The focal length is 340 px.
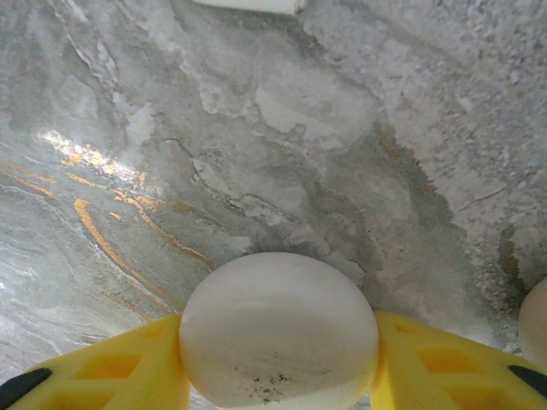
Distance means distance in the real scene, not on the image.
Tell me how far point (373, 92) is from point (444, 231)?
3.8cm

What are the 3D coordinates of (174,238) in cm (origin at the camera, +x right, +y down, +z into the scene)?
(-2.6, 0.9, 8.5)

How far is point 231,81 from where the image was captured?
0.221ft

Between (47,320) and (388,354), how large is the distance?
99 millimetres

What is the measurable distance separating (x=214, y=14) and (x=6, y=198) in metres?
0.069

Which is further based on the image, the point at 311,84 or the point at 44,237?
the point at 44,237

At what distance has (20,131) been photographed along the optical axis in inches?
2.96

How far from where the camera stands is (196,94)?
0.226 ft

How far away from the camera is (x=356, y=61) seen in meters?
0.064

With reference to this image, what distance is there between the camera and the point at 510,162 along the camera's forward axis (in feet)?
0.232

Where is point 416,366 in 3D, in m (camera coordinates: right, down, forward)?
(0.027, 0.031, 0.063)

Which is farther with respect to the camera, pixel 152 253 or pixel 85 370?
pixel 152 253

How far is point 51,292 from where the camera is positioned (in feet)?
0.316

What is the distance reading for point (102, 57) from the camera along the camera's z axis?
0.067 m

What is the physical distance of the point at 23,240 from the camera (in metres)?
0.089

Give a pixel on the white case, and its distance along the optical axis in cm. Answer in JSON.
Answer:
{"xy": [278, 316], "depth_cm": 7.2}

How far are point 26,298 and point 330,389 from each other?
0.091m
